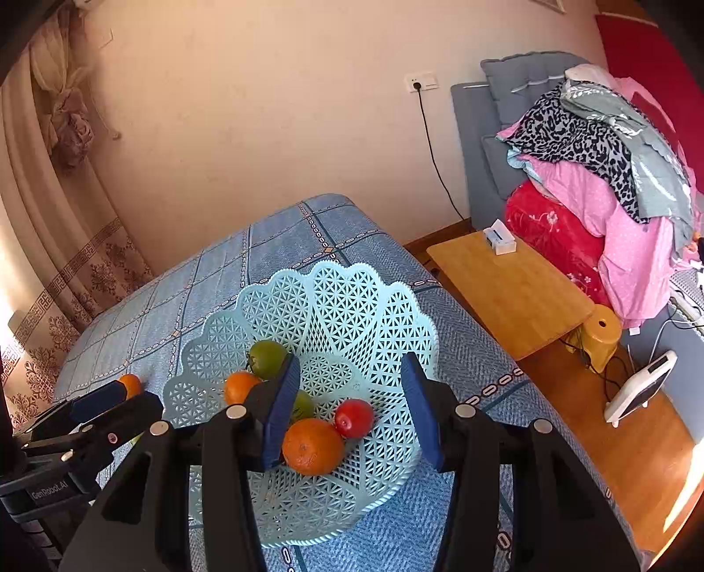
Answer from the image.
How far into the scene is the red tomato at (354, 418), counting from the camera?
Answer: 149mm
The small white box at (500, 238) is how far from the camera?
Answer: 890mm
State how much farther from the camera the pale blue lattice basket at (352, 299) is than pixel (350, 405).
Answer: 59mm
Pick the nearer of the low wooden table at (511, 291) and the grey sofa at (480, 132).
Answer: The low wooden table
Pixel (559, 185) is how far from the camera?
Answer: 787mm
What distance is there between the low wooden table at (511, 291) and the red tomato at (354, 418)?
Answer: 803mm
